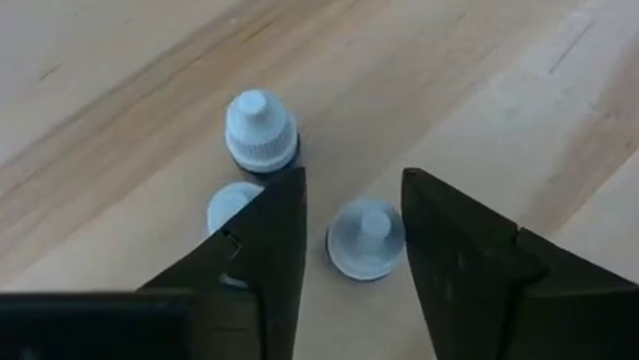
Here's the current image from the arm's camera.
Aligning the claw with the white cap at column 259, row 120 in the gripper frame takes 23 mm left and 17 mm up.
